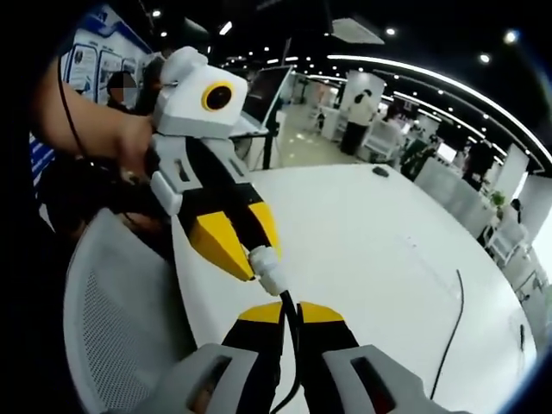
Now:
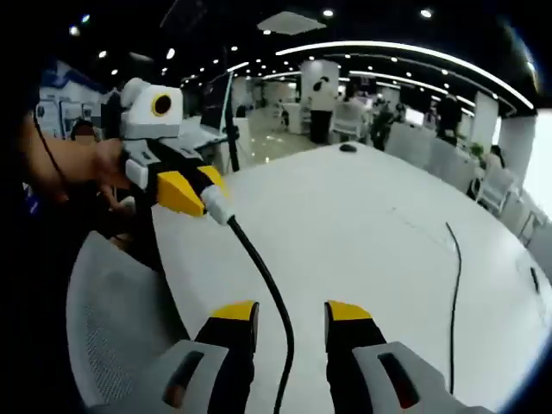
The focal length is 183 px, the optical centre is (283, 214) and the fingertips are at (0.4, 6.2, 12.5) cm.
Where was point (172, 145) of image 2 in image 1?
[219, 153]
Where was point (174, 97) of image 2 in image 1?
[236, 91]
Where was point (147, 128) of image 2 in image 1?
[191, 123]
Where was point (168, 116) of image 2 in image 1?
[222, 114]
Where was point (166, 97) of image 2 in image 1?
[225, 89]
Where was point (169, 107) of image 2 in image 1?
[226, 103]
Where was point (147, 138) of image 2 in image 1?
[186, 136]
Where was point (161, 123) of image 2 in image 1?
[210, 120]
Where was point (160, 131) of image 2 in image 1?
[207, 130]
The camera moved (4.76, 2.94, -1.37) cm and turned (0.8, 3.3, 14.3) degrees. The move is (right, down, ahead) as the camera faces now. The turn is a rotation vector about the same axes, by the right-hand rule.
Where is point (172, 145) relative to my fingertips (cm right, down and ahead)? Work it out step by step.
Match in image 1: (219, 153)
Lens distortion: too large to triangulate
Depth ≈ 16.5 cm
Right of the camera ≈ -12.3 cm
Down from the camera ≈ -7.7 cm
Offset = (right, down, depth) − fingertips = (-12.3, -7.7, 16.5) − (0.4, 6.2, 12.5) = (-12.7, -13.9, 4.0) cm
Between the fingers? no
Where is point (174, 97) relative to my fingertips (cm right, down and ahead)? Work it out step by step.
Match in image 1: (236, 91)
Lens distortion: too large to triangulate
Depth ≈ 15.6 cm
Right of the camera ≈ -13.0 cm
Down from the camera ≈ -13.9 cm
Offset = (right, down, depth) − fingertips = (-13.0, -13.9, 15.6) − (0.4, 6.2, 12.5) = (-13.4, -20.1, 3.1) cm
Between the fingers? no
